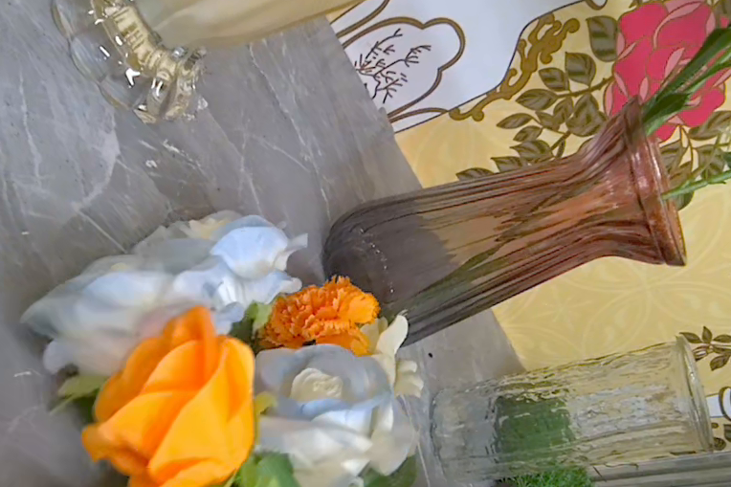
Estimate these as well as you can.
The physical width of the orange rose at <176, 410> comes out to 54 mm.
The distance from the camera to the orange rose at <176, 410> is 220 mm.
